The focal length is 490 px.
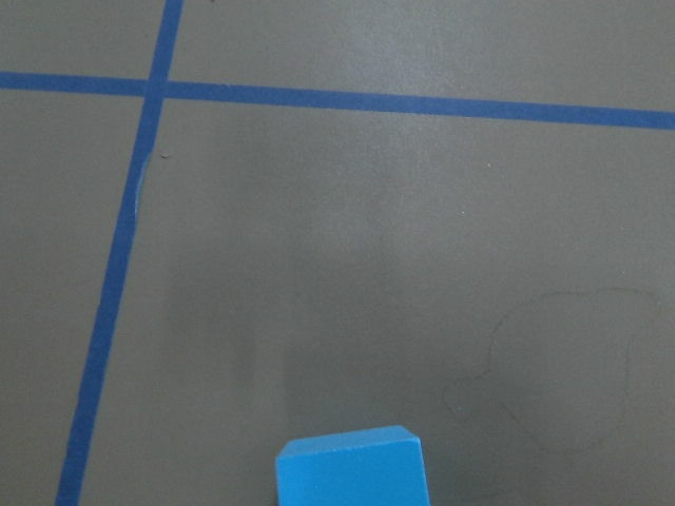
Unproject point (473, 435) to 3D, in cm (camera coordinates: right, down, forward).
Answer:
(5.8, 7.9, 20.8)

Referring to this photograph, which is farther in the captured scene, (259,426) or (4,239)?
(4,239)

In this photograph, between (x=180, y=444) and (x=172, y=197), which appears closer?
(x=180, y=444)

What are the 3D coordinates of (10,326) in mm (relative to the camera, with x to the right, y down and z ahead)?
(-148, 34, 219)

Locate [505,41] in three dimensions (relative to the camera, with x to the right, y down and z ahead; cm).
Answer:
(8.9, -11.1, 25.7)

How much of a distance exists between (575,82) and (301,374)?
0.201 metres

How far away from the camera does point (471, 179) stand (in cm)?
23.7

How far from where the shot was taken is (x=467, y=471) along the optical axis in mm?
204

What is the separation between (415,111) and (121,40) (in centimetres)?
15.9

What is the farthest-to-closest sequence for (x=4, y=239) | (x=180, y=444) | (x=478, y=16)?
(x=478, y=16), (x=4, y=239), (x=180, y=444)

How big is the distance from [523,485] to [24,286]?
9.34 inches

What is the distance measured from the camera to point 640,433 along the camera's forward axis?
208 mm

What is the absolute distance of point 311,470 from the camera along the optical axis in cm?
14.4

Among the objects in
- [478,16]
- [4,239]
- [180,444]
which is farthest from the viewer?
[478,16]

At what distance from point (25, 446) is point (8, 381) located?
0.096 ft

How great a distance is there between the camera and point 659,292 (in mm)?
223

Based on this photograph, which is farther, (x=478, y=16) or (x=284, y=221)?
(x=478, y=16)

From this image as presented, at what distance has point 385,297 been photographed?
0.222 m

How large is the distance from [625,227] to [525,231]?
0.158ft

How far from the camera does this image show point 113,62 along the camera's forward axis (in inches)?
9.99

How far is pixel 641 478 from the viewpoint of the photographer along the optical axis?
204 millimetres

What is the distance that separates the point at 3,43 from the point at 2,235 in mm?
108

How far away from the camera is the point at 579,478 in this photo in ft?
0.669
